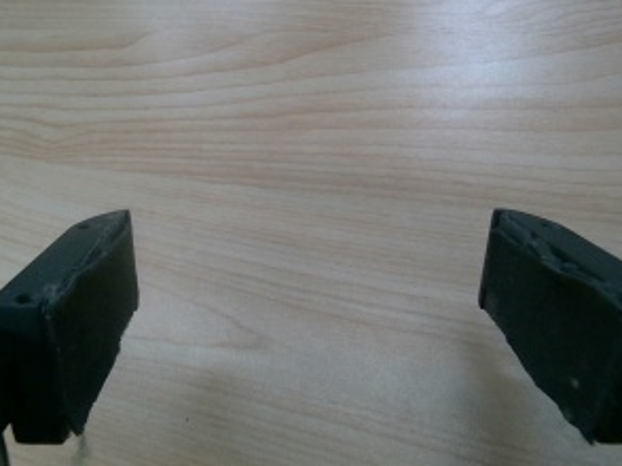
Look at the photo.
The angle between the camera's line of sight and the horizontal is 56 degrees.
